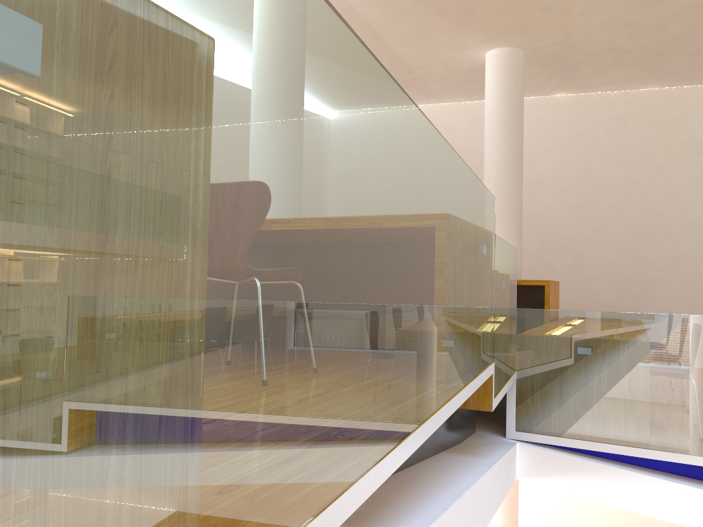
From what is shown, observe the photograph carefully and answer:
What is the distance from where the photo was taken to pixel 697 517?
10.7 feet

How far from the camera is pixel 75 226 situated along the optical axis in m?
0.45

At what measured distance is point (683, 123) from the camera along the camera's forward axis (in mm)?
7469

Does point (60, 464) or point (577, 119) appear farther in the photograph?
point (577, 119)

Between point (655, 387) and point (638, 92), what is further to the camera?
point (638, 92)

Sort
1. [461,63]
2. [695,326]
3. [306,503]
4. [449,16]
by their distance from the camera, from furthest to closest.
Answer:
[461,63] → [449,16] → [695,326] → [306,503]

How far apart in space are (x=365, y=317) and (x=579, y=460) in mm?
3010

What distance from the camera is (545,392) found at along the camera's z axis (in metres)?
3.74

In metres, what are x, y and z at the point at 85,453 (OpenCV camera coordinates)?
(-0.20, 0.15, 0.47)

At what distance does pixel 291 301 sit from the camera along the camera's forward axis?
2.64 ft

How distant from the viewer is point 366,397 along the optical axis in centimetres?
110

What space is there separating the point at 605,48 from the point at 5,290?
23.9ft

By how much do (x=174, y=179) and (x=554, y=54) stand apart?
7.08 m

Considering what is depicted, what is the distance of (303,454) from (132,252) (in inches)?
17.5

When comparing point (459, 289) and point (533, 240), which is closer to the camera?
point (459, 289)

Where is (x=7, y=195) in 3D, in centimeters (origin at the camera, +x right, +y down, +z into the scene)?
(-23, -4, 40)

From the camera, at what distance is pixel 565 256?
7.97 meters

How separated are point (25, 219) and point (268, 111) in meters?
0.38

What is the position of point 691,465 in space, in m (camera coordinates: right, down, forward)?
(1.93, 1.15, 3.45)

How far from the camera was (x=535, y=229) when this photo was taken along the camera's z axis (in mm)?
8146

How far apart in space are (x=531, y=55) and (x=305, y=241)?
22.2ft

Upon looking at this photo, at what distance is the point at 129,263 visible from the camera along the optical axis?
0.51 m

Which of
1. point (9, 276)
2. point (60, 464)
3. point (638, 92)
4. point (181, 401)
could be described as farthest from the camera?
point (638, 92)
